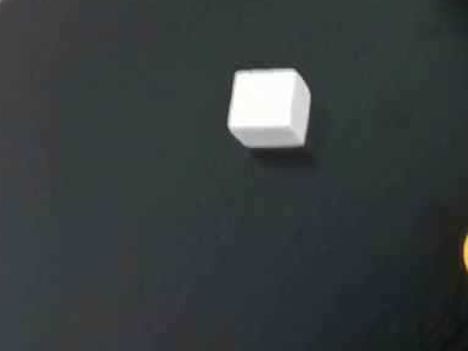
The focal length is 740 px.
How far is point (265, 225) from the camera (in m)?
0.385
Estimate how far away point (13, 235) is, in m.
0.430
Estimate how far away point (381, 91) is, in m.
0.404
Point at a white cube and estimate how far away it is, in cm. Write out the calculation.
Pixel: (271, 98)
Edge pixels: (230, 108), (309, 108)
Size in pixels = 309 - 230 = 79 px
Real size ≈ 4.3 cm
Distance = focal length × real size / size in pixels = 740 × 4.3 / 79 = 40.3 cm
